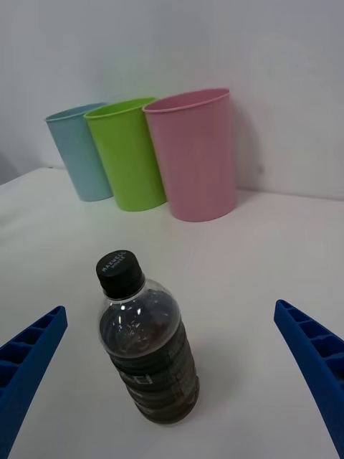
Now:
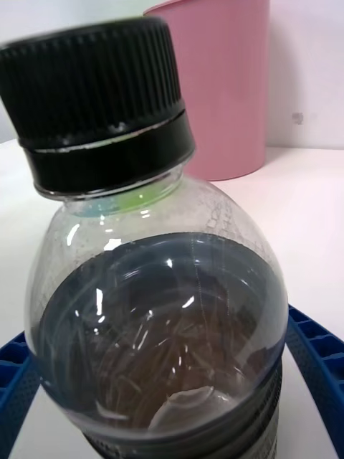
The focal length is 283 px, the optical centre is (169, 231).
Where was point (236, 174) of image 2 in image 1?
[212, 217]
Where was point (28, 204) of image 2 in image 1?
[59, 237]
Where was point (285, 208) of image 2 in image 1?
[240, 247]
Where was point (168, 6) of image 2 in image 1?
[158, 114]
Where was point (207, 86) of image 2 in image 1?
[187, 161]
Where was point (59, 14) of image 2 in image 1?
[79, 82]
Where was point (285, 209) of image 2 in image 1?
[240, 248]
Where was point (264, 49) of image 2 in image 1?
[226, 134]
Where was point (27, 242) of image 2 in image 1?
[64, 270]
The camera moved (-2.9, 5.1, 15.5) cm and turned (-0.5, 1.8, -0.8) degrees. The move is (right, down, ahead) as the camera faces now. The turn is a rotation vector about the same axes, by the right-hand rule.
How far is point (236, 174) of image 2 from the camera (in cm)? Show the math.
Match in image 1: (212, 217)
Lens distortion: small
Corrected for the turn = (212, 217) rotated by (0.5, -1.8, 0.8) degrees = (203, 215)
Shift in y = 215 − 174 = 41 px
Pixels from centre = 215 − 231 = -16 px
Depth = (focal length × move down − pixels from centre × move ahead) ÷ shift = (283 × 5.1 − (-16) × 15.5) ÷ 41 = (1443.3 − (-248)) ÷ 41 = 1691.3 ÷ 41 = 41.3 cm
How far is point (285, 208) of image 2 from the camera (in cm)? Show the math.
Match in image 1: (240, 247)
Lens distortion: small
Corrected for the turn = (240, 247) rotated by (0.5, -1.8, 0.8) degrees = (230, 245)
Shift in x = 230 − 285 = -55 px
Pixels from centre = 230 − 169 = 61 px
Depth = (focal length × move right − pixels from centre × move ahead) ÷ shift = (283 × (-2.9) − 61 × 15.5) ÷ (-55) = (-820.7 − 945.5) ÷ (-55) = -1766.2 ÷ (-55) = 32.1 cm
